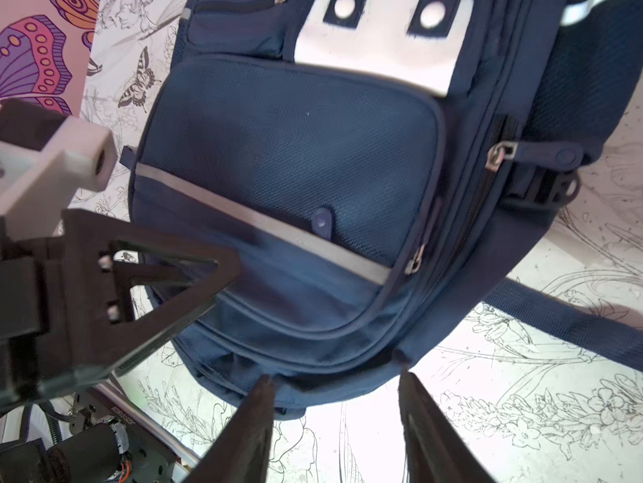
I want to know how far the surface at (535, 17) is from the camera. Tell me briefly.
Roughly 5.3 inches.
Camera distance of the surface at (608, 356)? Answer in a sentence.
I'd say 6.9 inches.
What's the distance between the surface at (631, 292) and the surface at (389, 121)? Tell me briefly.
About 7.8 inches apart.
Does the surface at (469, 34) or the surface at (637, 398) sit farther from the camera? Tell me briefly.
Probably the surface at (637, 398).
The surface at (535, 17) is how far from the surface at (637, 398)? Tell me briefly.
Estimated: 9.1 inches.
